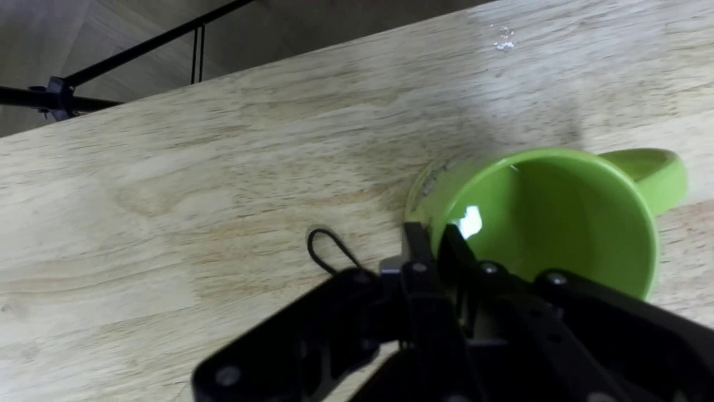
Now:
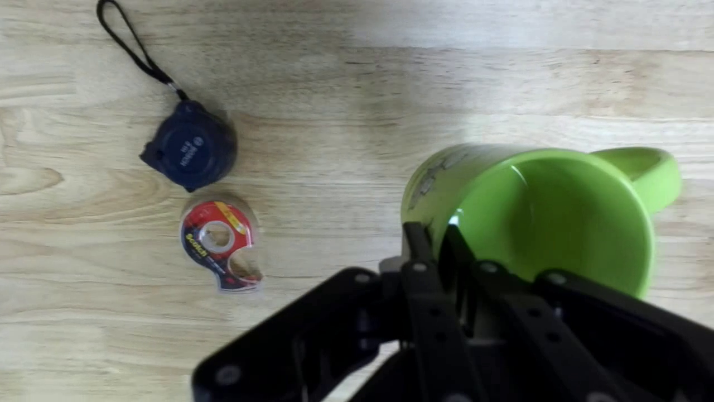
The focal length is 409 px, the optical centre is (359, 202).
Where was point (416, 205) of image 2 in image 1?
moved
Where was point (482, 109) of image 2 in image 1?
out of view
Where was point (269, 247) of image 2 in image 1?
out of view
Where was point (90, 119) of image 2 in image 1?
hidden
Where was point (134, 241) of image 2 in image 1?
out of view
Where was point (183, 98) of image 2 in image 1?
hidden
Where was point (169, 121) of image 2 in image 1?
hidden
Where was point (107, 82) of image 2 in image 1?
hidden
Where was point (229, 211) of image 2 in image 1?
out of view
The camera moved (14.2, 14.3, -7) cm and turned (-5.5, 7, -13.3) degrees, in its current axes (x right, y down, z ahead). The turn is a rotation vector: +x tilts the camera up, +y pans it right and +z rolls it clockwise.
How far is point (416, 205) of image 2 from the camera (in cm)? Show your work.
Match in image 1: it moved, so can't triangulate
Depth ≈ 20.1 cm
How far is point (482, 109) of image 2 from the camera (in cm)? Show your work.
Match in image 1: out of view, so can't triangulate
Depth ≈ 34.0 cm
